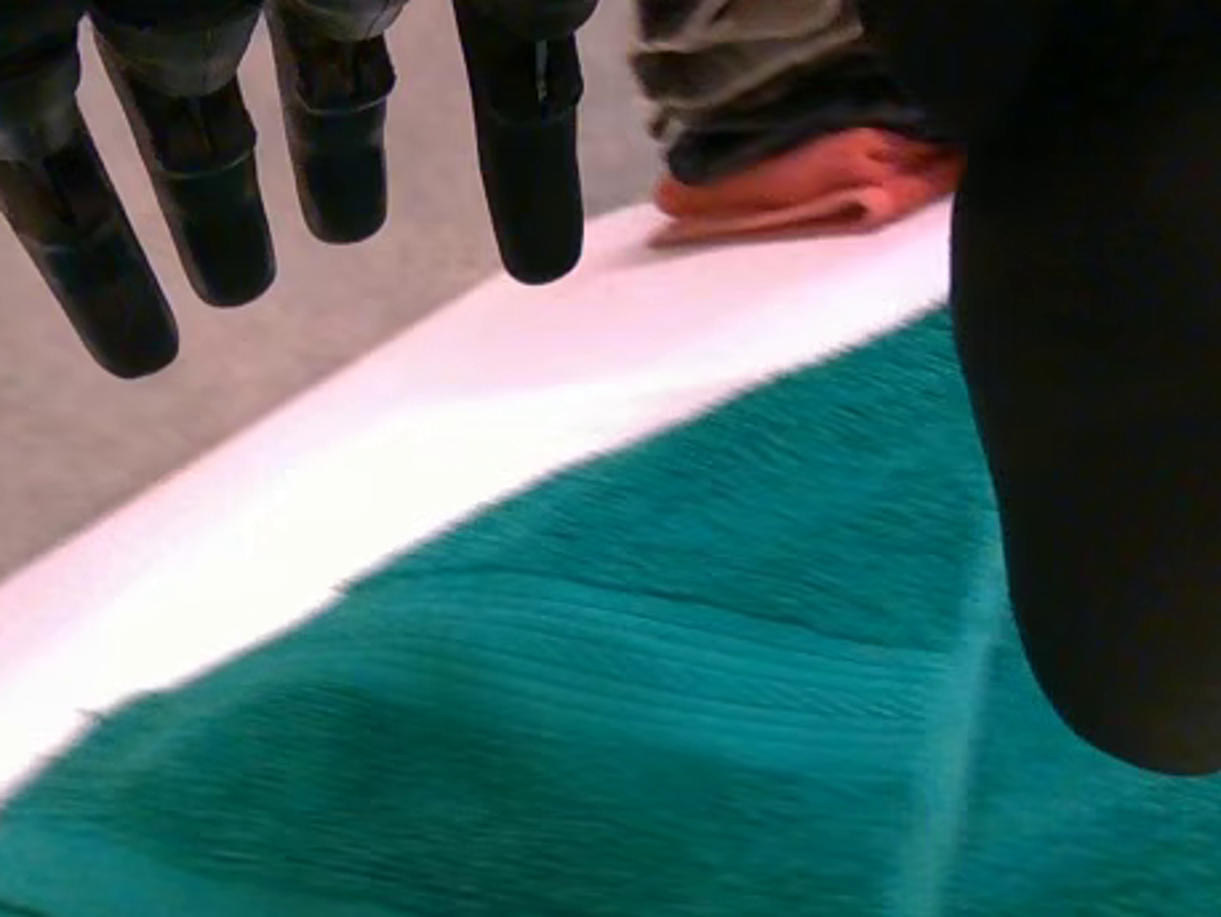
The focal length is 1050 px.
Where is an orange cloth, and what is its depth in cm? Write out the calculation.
Pixel: (851, 182)
Edges: (802, 146), (808, 231)
Size in the image = √((808 - 802)² + (231 - 146)²) = 85 px
Actual size ≈ 4.3 cm
Distance from the camera = focal length × actual size / size in the image = 1050 × 4.3 / 85 = 53.1 cm
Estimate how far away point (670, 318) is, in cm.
51.2
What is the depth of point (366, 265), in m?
0.795
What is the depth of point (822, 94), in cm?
53.8
